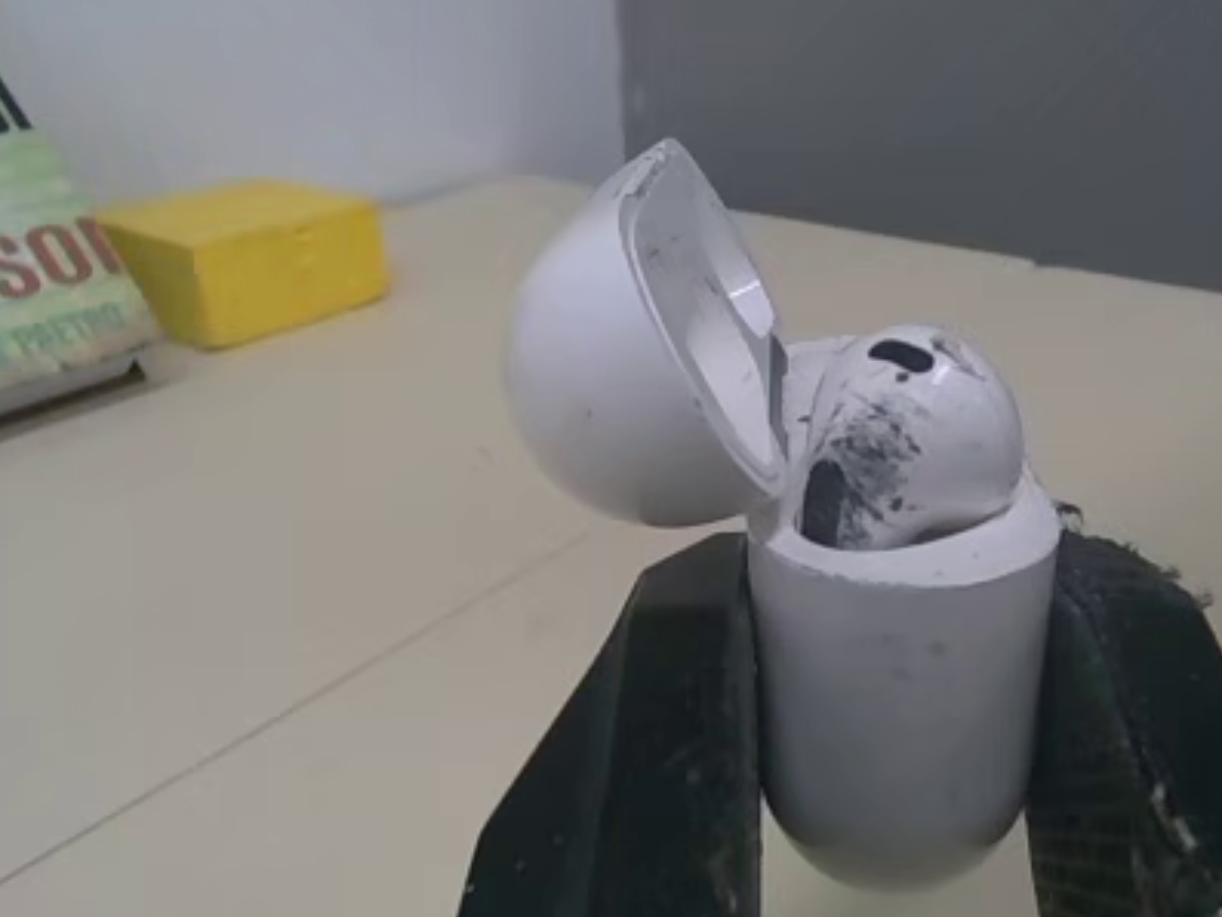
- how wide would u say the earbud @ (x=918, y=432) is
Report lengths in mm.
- 13 mm
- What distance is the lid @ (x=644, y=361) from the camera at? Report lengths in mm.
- 71 mm
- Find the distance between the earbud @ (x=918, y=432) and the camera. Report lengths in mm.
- 73 mm
